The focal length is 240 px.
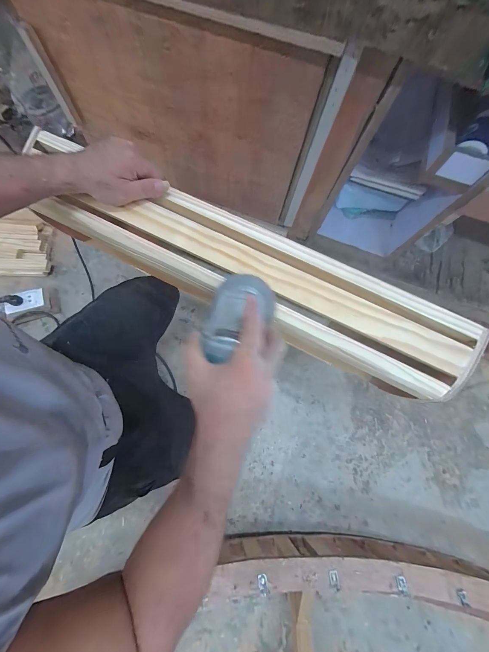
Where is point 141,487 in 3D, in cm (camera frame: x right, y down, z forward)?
(-21.6, 33.4, 49.7)

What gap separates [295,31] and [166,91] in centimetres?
23.6

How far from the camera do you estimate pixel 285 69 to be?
33.9cm

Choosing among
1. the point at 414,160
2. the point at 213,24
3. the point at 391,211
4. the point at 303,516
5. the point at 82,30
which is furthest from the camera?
the point at 303,516

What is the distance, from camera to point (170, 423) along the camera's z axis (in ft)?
1.809

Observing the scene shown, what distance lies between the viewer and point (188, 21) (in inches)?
12.74

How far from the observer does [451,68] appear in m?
0.284

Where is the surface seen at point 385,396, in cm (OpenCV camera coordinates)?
(48.6, 24.4, 86.5)

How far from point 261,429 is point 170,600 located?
0.604m

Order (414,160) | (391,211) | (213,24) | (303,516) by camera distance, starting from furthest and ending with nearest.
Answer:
(303,516)
(391,211)
(414,160)
(213,24)

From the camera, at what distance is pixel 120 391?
0.527 metres

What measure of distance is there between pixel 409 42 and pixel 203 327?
1.312ft

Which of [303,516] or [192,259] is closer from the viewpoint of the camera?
[192,259]

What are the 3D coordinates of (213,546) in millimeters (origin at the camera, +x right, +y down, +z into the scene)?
(-33, 222, 245)

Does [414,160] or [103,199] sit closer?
[103,199]

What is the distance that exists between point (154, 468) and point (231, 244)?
1.581 ft

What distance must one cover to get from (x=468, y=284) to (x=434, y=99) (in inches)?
17.60

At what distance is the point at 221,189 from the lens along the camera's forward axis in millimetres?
600

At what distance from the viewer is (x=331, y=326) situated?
0.343 meters

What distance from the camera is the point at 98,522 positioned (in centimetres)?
69.1

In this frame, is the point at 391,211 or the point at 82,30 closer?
the point at 82,30

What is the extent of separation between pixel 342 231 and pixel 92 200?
2.105 ft

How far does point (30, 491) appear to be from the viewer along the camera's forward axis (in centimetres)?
18.9
